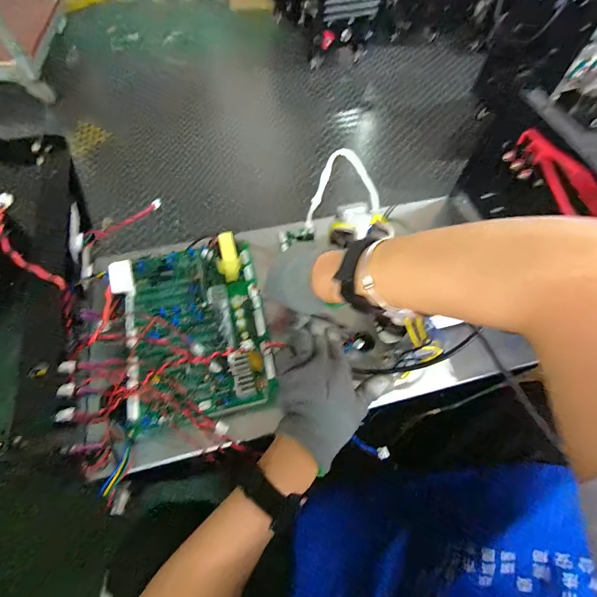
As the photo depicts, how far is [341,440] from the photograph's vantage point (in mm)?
337

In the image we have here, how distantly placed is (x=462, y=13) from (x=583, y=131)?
81.4 centimetres

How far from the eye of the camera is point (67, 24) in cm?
152.4

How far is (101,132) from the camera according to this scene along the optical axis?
1.28 m

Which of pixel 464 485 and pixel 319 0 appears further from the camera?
pixel 319 0

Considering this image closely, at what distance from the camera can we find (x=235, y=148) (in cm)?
132.6

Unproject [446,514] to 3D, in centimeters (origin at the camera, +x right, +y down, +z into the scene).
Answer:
(19.0, 27.8, 42.5)

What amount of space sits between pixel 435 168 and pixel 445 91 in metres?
0.54

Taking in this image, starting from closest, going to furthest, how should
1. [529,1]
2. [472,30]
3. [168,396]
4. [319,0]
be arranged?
[168,396]
[529,1]
[319,0]
[472,30]

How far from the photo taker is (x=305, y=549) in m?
0.45

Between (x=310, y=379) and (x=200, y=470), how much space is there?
37.3 cm

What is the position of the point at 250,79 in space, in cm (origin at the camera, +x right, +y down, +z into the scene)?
(-28.8, -130.8, 197.5)

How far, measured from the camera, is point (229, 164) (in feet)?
4.09

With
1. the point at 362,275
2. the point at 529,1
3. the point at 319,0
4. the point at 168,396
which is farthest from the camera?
the point at 319,0

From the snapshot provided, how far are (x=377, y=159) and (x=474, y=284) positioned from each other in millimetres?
1256

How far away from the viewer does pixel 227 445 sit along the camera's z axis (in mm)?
379

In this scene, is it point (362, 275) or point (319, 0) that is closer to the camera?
point (362, 275)

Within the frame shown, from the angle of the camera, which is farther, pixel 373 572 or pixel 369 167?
pixel 369 167

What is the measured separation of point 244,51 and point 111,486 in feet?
7.36

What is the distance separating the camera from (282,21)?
5.736 feet

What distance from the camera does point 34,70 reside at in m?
1.26

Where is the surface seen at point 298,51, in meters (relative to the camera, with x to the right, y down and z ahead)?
(-0.001, -1.265, 1.695)

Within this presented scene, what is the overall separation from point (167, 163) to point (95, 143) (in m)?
0.33
